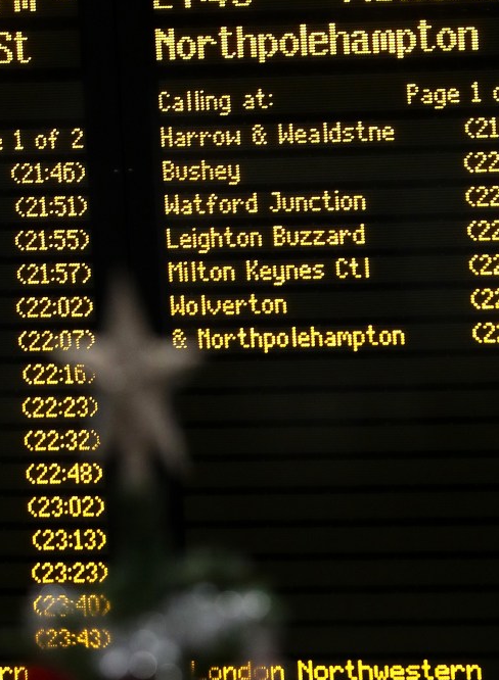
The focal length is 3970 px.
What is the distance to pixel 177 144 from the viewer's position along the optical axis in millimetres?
9805

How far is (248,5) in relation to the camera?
9.65 metres

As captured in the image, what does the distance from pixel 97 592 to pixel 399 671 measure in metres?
4.15

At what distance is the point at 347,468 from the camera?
9.74 meters

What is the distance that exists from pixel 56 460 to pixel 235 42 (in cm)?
116

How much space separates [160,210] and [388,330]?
65cm

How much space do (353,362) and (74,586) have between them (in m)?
0.94

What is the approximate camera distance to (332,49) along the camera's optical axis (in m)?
9.61

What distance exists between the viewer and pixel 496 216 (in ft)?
31.6

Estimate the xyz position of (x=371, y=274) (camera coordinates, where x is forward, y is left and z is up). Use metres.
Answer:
(9.66, -0.30, 0.16)

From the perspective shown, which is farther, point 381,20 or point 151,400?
point 381,20

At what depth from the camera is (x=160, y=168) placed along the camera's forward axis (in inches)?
386

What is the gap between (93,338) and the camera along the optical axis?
9.90 metres

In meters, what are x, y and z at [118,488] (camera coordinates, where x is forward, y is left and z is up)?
(9.90, 0.33, -0.37)

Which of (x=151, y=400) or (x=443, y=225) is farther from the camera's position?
(x=443, y=225)

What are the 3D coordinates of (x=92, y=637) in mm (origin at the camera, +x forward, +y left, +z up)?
(8385, 332, -631)

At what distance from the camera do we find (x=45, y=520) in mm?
9994

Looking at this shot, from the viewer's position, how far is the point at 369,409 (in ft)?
31.8

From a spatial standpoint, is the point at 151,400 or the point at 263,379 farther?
the point at 263,379

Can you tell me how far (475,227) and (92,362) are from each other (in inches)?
146

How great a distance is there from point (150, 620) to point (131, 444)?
0.59 metres
